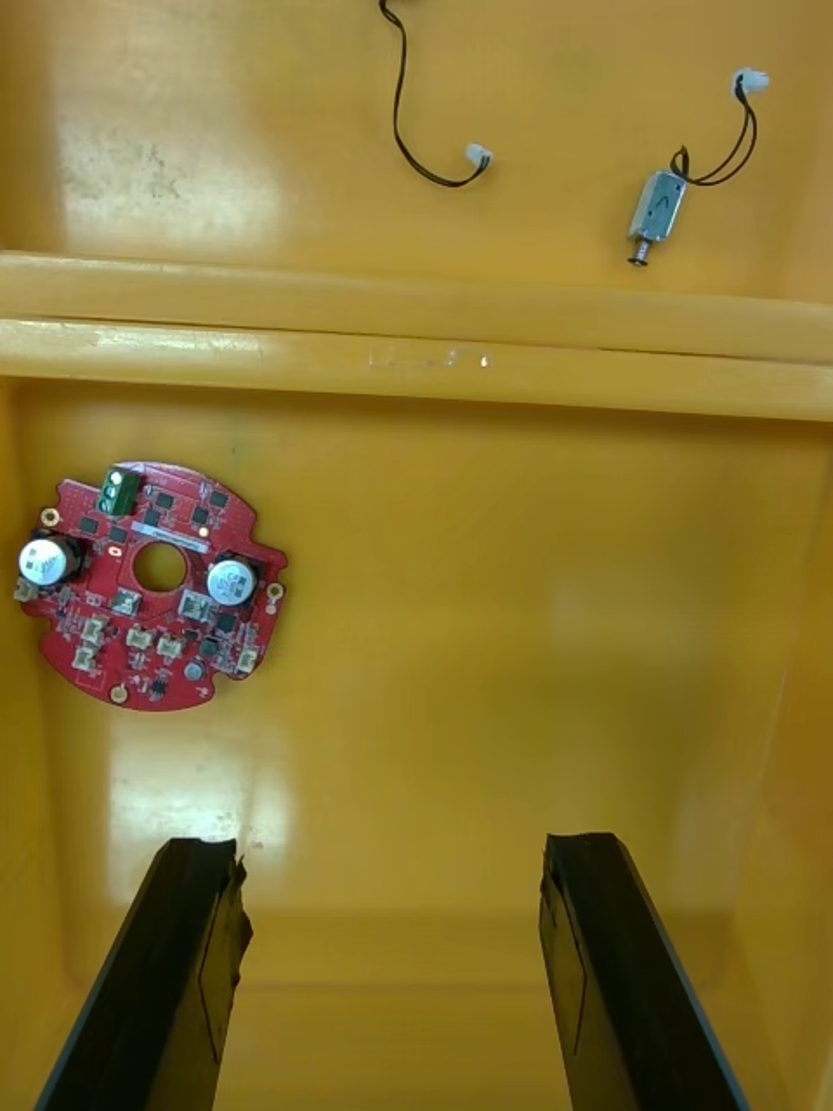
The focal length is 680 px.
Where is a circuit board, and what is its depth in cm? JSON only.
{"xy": [103, 627], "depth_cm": 24.8}
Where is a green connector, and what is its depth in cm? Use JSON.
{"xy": [120, 492], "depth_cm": 23.8}
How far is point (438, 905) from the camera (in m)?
0.30
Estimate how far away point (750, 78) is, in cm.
22.1
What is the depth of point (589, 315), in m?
0.18
